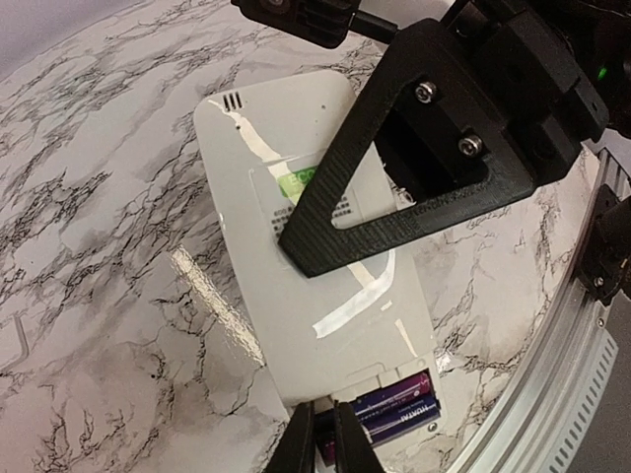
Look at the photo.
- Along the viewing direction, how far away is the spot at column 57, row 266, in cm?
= 22
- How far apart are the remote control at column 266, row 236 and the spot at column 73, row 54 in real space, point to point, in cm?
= 48
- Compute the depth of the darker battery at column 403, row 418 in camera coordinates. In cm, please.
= 10
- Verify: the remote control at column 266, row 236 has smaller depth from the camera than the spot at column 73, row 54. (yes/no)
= yes
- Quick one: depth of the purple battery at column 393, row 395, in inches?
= 4
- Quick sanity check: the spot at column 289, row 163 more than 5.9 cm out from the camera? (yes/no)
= yes
